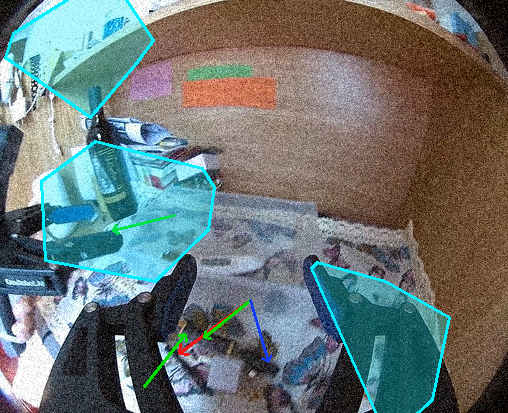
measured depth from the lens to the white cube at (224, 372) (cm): 13.2
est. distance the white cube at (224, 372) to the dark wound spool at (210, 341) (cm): 4.9
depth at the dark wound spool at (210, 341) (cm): 17.7
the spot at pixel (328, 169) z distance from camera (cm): 36.7
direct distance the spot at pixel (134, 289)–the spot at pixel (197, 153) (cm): 27.6
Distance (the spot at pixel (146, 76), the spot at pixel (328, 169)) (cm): 48.5
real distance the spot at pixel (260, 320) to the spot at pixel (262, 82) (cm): 38.8
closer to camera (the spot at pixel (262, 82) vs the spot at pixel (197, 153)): spot at pixel (262, 82)
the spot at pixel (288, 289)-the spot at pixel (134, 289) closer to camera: spot at pixel (288, 289)
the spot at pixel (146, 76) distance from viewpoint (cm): 35.2
